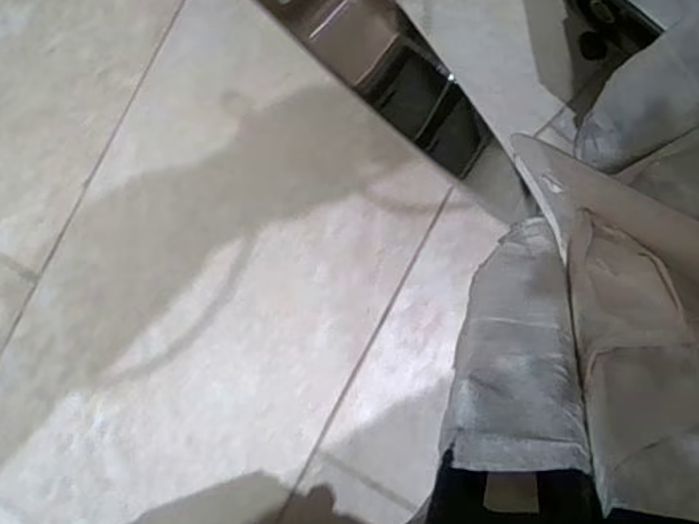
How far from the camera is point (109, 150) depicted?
3.012 feet

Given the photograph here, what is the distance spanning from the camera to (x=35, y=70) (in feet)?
3.168

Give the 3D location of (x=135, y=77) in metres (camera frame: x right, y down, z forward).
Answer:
(-0.210, -0.187, 0.920)

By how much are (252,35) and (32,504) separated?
19.98 inches

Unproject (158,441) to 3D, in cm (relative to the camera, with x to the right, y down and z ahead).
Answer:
(-17.6, 16.9, 85.2)

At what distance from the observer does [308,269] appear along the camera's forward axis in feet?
2.690

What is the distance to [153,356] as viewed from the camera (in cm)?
86.6

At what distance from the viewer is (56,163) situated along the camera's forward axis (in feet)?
3.080

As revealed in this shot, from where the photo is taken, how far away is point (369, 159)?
2.671 feet

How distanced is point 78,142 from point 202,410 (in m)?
0.308

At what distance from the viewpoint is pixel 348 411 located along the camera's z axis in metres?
0.785

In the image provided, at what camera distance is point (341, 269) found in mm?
807

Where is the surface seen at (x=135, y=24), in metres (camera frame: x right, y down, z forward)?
(-0.212, -0.243, 0.929)

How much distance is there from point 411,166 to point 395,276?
4.07 inches

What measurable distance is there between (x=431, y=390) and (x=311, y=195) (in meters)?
0.218

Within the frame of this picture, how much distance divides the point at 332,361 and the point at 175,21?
38.6cm

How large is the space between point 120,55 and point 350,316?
0.374m

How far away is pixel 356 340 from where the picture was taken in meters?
0.792
